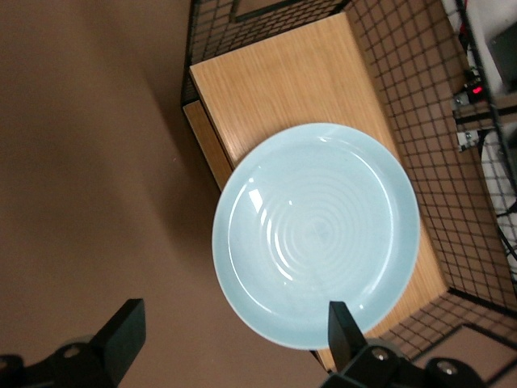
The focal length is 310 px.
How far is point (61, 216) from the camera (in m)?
0.37
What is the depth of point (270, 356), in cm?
43.8
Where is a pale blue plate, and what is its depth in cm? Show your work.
Pixel: (317, 224)
Edge pixels: (315, 124), (315, 348)
Size in pixels = 348 - 124 = 224 px
Actual size ≈ 17.3 cm
Depth = focal length × actual size / size in pixels = 310 × 17.3 / 224 = 23.9 cm
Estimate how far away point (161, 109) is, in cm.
39.5
